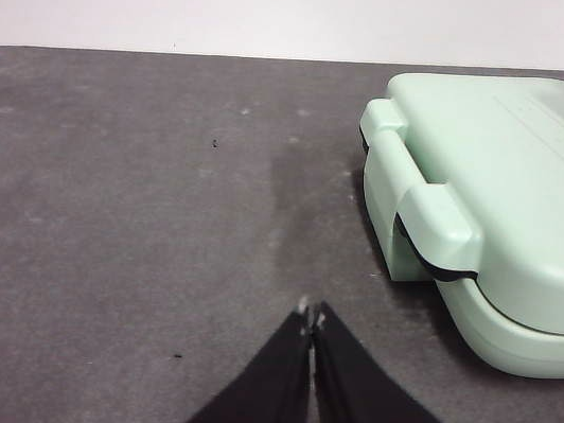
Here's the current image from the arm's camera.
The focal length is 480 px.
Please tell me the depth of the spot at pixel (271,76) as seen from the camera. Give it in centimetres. Estimated at 62.6 cm.
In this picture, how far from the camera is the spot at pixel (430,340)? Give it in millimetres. Around 269 mm.
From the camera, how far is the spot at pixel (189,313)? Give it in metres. I'd say 0.279 m.
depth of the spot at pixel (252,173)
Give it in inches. 16.2 in.
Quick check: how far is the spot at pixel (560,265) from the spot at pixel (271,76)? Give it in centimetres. That's roughly 49.1 cm.
